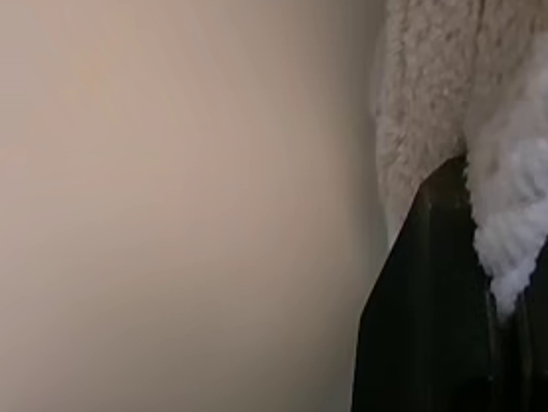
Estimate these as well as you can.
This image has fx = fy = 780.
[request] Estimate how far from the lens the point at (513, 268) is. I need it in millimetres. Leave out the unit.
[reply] 83
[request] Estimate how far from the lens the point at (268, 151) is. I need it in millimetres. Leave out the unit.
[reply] 159
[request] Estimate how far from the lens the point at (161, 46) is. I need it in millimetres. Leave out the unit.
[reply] 177
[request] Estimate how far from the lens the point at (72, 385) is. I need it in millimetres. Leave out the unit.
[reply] 143
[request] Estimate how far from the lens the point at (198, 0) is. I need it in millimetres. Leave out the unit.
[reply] 182
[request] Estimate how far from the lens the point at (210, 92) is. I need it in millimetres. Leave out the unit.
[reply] 169
